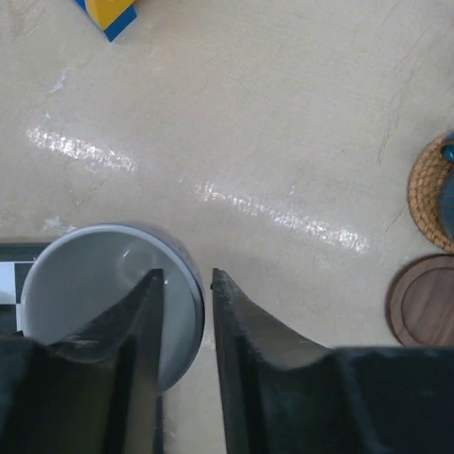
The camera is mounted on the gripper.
you're the gripper. is the dark brown coaster at (436, 302) less than 40 centimetres from your fingertips?
Answer: yes
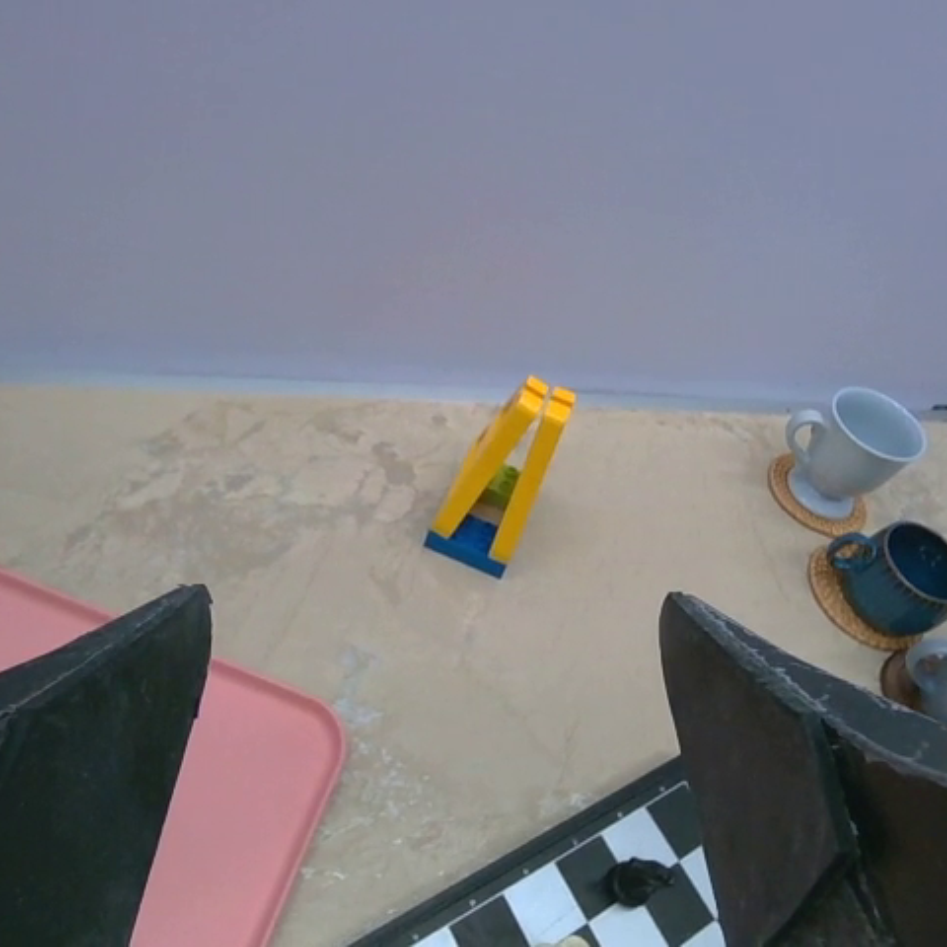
you're the gripper. is the chessboard at (545, 892) less than 50 centimetres from your fingertips?
Answer: yes
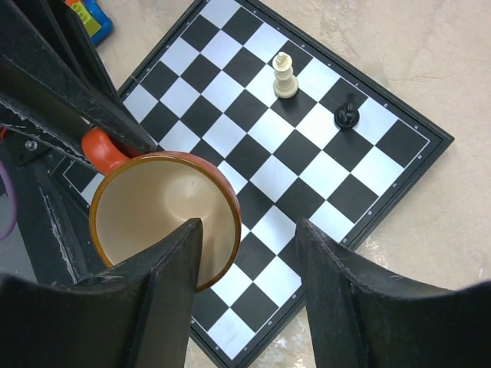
you're the gripper. is the chessboard at (200, 93) less than 10 centimetres from your fingertips?
Answer: no
